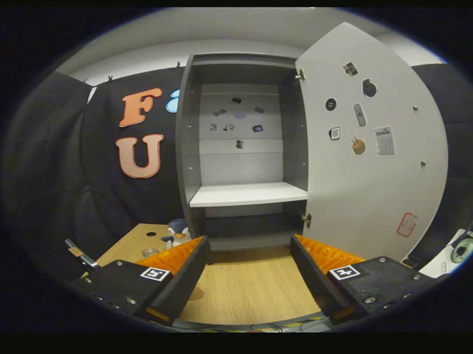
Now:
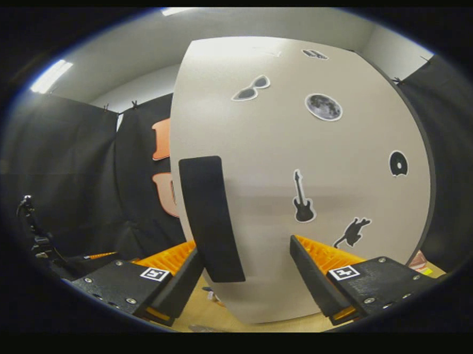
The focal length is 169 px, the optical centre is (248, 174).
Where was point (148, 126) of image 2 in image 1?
[119, 98]
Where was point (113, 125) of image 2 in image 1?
[86, 96]
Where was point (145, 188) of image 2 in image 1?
[107, 152]
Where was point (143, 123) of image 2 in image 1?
[114, 95]
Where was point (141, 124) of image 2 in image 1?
[113, 96]
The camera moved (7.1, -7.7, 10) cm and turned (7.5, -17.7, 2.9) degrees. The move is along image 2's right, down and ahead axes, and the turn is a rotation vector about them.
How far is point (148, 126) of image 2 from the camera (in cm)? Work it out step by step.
Match in image 1: (119, 98)
Lens distortion: too large to triangulate
Depth ~ 88.1 cm
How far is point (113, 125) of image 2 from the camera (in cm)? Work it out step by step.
Match in image 1: (86, 96)
Lens distortion: too large to triangulate
Depth ~ 82.3 cm
